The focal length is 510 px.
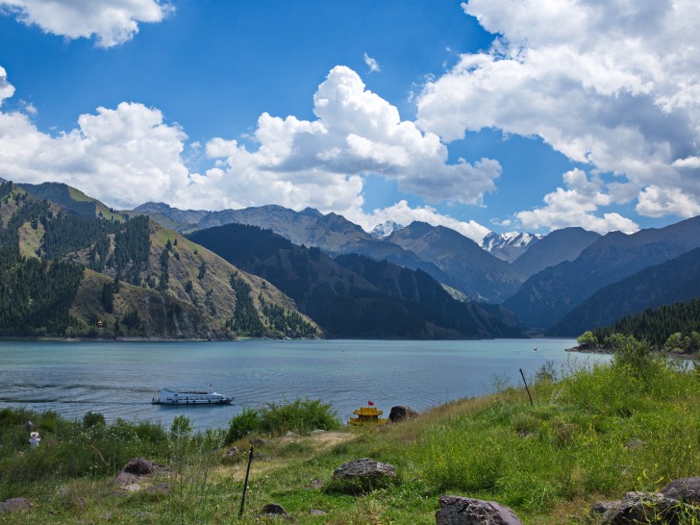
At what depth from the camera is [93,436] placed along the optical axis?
29.8 m

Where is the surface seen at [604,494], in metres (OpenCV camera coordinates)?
(6.20, 5.67, 12.53)

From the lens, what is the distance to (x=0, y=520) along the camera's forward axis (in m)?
13.0

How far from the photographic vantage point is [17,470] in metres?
20.9

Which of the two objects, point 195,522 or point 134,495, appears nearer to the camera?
point 195,522

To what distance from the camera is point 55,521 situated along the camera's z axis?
1324 centimetres

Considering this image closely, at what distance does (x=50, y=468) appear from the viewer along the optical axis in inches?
866

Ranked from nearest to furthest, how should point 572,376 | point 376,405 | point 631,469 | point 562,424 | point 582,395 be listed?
point 631,469 < point 562,424 < point 582,395 < point 572,376 < point 376,405

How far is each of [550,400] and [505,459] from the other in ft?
33.6

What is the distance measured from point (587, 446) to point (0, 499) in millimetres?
18679

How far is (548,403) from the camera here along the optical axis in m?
23.7

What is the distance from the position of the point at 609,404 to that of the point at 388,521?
521 inches

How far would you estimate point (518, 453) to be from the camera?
15771 millimetres

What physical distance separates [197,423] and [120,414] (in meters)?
14.3

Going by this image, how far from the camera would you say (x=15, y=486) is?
18.0 metres

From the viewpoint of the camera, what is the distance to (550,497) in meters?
12.7

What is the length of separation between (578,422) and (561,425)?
0.79m

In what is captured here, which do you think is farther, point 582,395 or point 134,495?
point 582,395

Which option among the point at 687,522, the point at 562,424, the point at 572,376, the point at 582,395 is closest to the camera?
the point at 687,522

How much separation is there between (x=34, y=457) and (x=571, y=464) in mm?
21999

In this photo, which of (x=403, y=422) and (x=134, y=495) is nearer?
(x=134, y=495)

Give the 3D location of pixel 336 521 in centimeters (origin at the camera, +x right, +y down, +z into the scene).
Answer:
(-33, 610, 1202)

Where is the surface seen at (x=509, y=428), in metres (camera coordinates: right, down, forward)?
(6.03, 6.29, 19.45)
